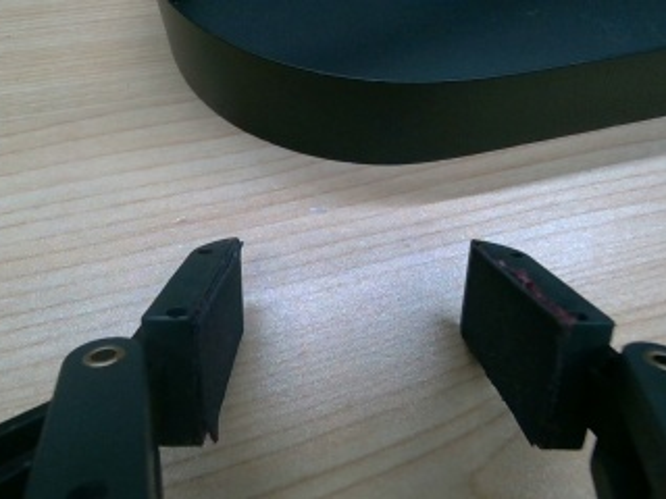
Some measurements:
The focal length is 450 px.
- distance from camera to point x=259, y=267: 12 cm
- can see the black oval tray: Yes
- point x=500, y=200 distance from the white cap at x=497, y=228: White cap not visible
